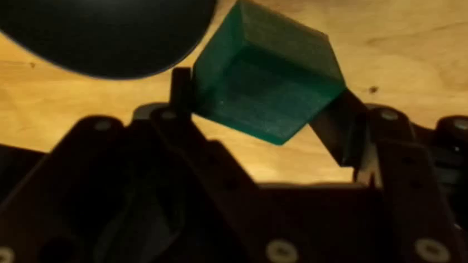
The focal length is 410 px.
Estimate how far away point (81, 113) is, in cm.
41.7
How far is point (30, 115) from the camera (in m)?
0.462
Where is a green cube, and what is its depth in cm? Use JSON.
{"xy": [268, 79], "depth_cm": 13.2}
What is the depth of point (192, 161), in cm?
9.4
